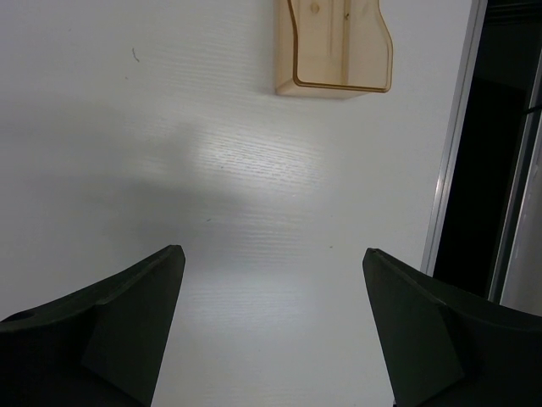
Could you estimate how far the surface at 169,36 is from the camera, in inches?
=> 10.4 inches.
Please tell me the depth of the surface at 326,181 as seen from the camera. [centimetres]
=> 32.3 centimetres.
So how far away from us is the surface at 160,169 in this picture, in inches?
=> 11.0 inches.
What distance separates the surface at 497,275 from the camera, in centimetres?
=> 48.6 centimetres.
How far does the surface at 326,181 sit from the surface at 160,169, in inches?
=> 6.0 inches.
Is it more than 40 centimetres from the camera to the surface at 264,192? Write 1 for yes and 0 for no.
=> 0
